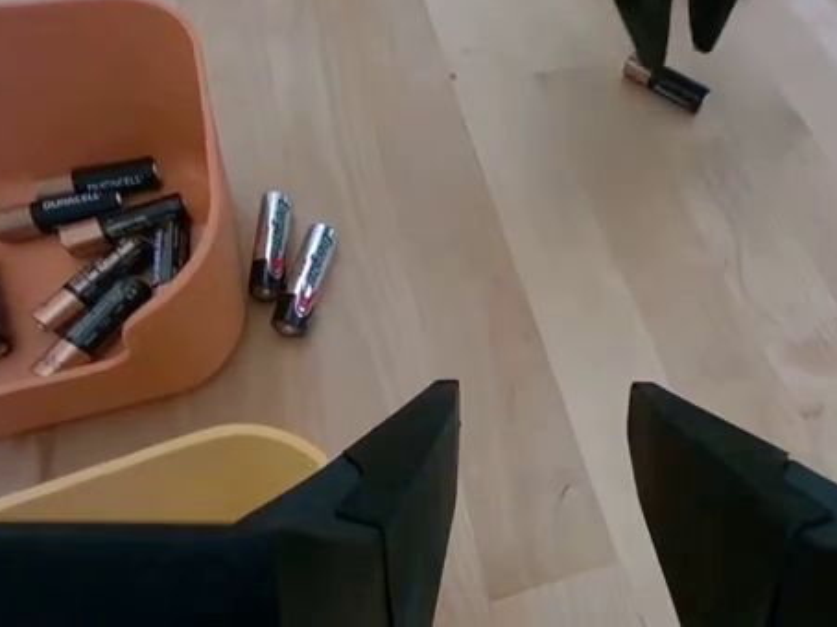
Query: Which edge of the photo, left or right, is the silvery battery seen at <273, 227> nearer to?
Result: left
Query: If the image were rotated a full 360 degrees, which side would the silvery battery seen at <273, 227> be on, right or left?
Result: left
